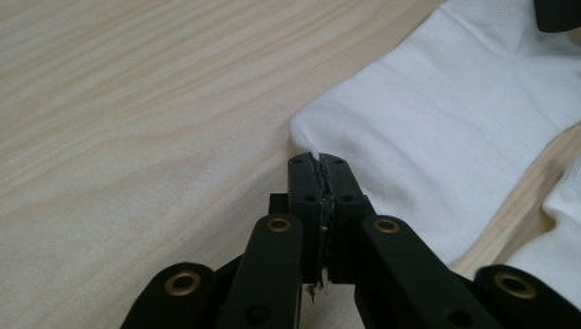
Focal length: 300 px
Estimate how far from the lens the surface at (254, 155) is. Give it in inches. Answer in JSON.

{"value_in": 4.7}

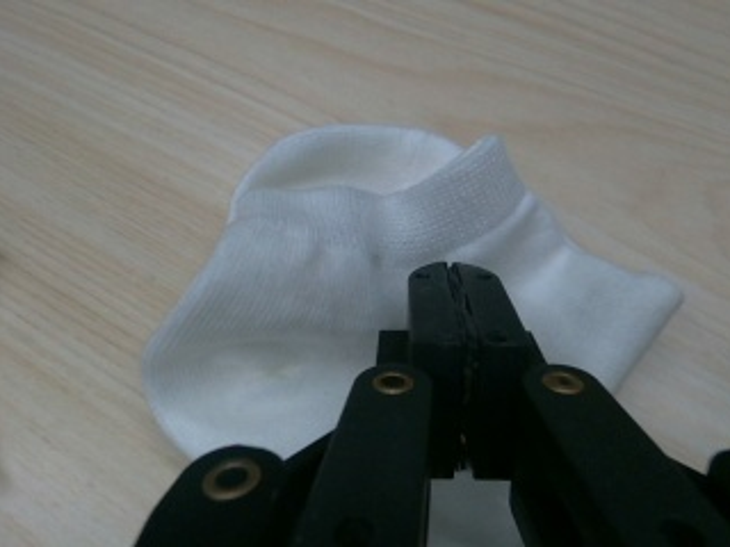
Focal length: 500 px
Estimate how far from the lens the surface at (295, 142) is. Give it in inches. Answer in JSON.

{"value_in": 5.2}

